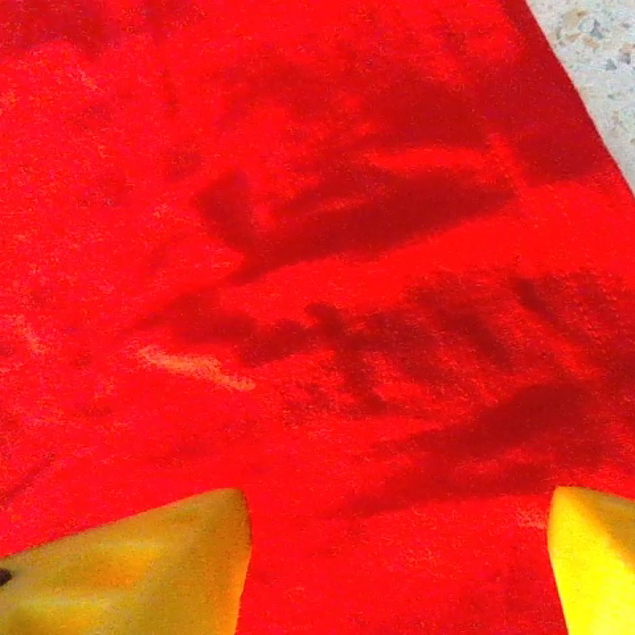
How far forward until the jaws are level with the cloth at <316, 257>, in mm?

Around 51 mm.

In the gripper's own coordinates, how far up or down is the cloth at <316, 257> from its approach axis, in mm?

Up: 31 mm.

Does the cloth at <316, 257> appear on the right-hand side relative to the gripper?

No.

